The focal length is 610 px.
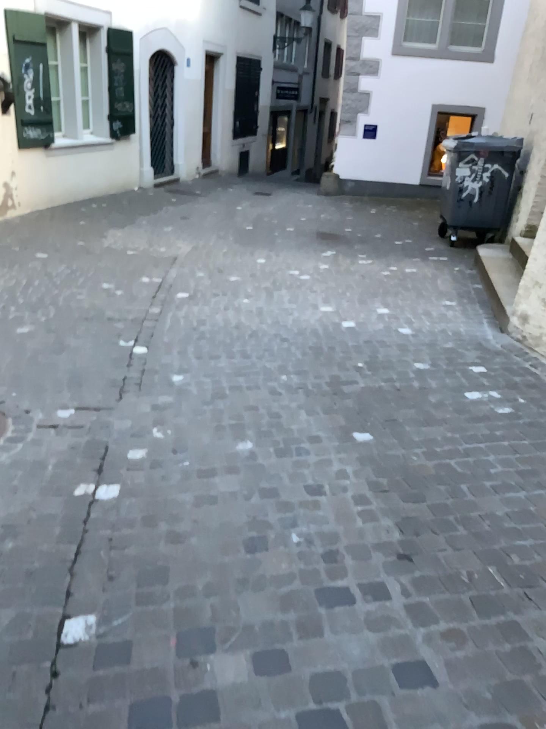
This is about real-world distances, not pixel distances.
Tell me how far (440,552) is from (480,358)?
2216 mm

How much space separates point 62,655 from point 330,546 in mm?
908

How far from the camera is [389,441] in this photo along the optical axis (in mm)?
2881

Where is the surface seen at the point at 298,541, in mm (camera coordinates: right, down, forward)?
(94, 650, 2143)

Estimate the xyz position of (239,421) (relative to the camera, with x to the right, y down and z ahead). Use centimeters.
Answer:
(-17, 33, 312)

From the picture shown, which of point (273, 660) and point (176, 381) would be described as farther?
point (176, 381)

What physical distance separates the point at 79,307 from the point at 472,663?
164 inches

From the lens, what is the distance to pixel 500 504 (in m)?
2.35

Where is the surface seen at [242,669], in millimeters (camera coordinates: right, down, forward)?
(-80, 823, 1600)

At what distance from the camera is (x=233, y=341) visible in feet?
14.2

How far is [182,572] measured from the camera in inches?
78.0

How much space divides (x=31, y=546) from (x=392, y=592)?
1.22m

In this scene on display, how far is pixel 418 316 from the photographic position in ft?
16.3

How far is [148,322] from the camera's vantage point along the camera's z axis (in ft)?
15.5

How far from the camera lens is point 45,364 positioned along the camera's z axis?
3.81 metres

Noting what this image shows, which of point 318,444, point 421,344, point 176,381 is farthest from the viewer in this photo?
point 421,344

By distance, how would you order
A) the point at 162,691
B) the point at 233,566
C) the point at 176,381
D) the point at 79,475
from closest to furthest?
1. the point at 162,691
2. the point at 233,566
3. the point at 79,475
4. the point at 176,381

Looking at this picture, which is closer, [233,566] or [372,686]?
[372,686]

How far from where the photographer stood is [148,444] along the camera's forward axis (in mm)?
2875

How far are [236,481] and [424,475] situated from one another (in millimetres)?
792

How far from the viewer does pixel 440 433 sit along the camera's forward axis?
2961 millimetres

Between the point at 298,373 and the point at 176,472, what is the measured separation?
1.34 m
